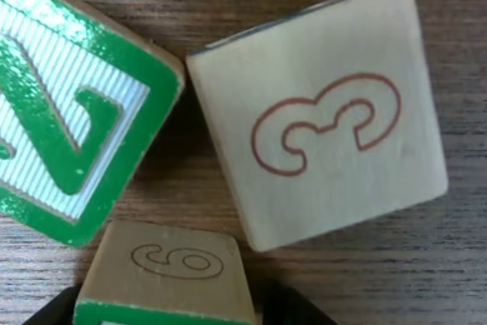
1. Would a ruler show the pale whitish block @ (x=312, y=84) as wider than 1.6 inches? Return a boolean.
false
